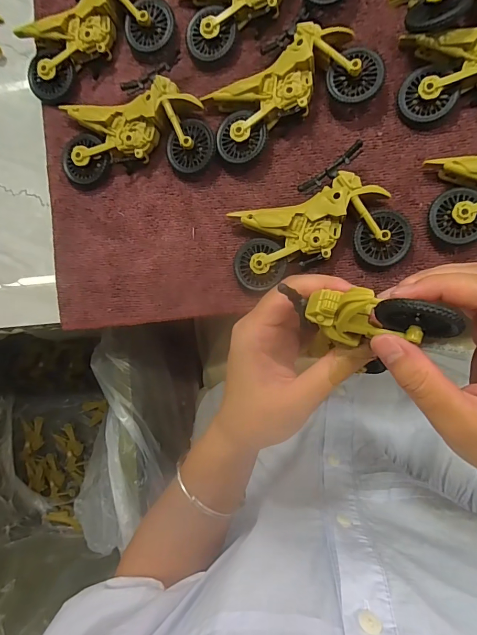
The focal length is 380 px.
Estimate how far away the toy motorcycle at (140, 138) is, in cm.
27.2
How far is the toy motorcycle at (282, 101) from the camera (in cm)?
25.4
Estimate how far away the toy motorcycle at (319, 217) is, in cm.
25.6
